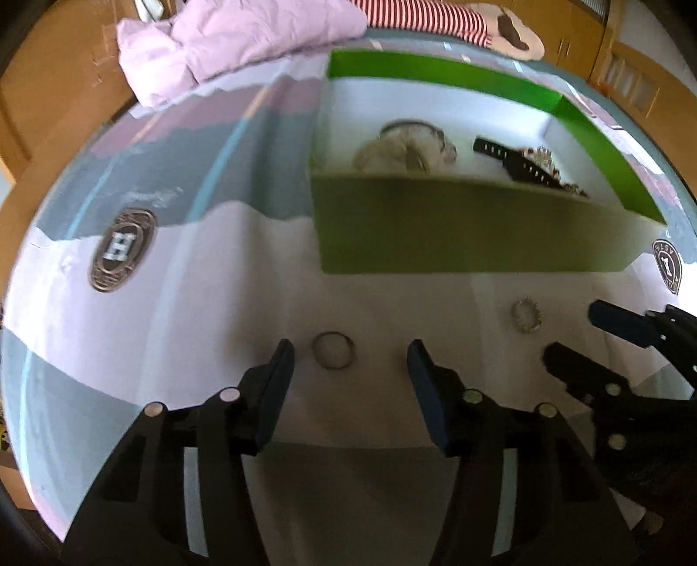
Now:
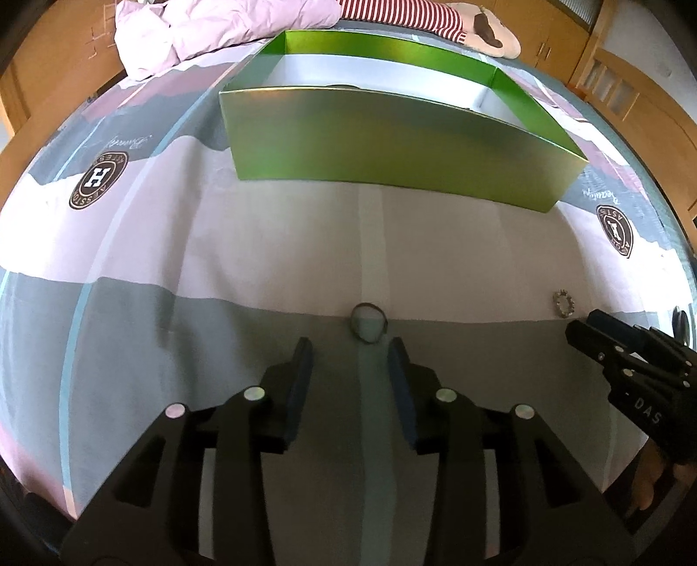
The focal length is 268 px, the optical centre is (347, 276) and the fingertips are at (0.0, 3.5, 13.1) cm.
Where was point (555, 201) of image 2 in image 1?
[630, 262]
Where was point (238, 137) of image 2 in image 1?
[329, 227]
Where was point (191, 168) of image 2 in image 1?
[254, 253]
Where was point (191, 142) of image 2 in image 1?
[244, 211]
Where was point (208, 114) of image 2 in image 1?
[256, 165]
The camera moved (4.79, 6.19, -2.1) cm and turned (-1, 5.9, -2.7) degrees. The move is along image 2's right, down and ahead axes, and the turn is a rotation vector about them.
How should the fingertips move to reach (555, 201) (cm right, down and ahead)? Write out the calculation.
Same point in image 1: (630, 262)
Lens distortion: too large to triangulate
Depth by eye ≈ 18.3 cm
Right of the camera ≈ 19.0 cm
Down from the camera ≈ -6.8 cm
From the fingertips = (right, down, depth) - fingertips = (19.0, -6.8, 18.3) - (0.0, 3.5, 13.1) = (19.0, -10.3, 5.2) cm
Is that point where the fingertips would close? no
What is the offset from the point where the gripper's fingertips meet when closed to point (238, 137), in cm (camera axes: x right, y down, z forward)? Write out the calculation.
Same point in image 1: (329, 227)
Lens distortion: too large to triangulate
Depth by eye ≈ 14.0 cm
Right of the camera ≈ -6.8 cm
Down from the camera ≈ -8.6 cm
From the fingertips = (right, down, depth) - fingertips = (-6.8, -8.6, 14.0) - (0.0, 3.5, 13.1) = (-6.8, -12.1, 0.9) cm
Is that point where the fingertips would close? no
